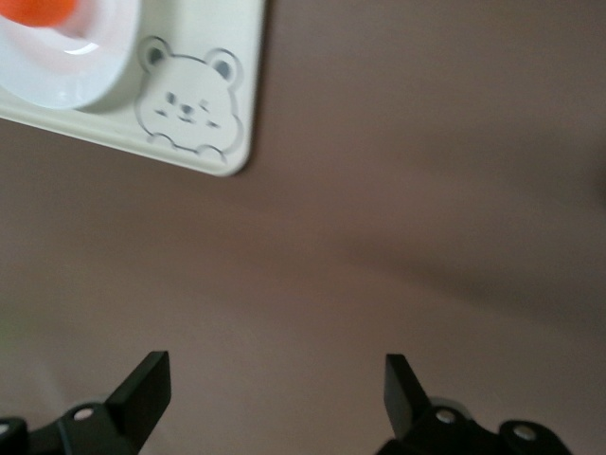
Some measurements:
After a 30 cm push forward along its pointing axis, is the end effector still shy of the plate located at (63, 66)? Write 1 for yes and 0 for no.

0

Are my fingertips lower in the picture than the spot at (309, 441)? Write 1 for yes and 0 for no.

0.

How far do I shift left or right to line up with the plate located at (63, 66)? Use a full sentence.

Relative to the jaws, the side-to-side position of the plate located at (63, 66) is 21.8 cm left.

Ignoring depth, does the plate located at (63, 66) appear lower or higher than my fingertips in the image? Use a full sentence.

In the image, the plate located at (63, 66) appears higher than the fingertips.

